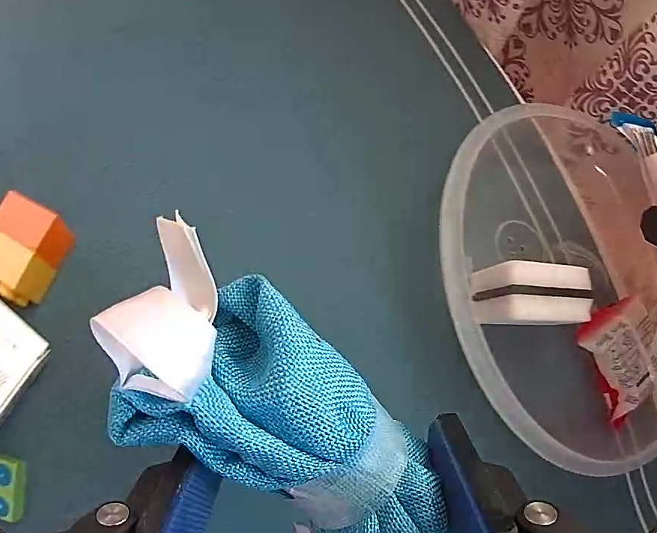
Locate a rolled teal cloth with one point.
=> (282, 376)
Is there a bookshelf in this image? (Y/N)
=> N
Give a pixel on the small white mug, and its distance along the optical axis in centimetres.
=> No small white mug in view, so I can't say.
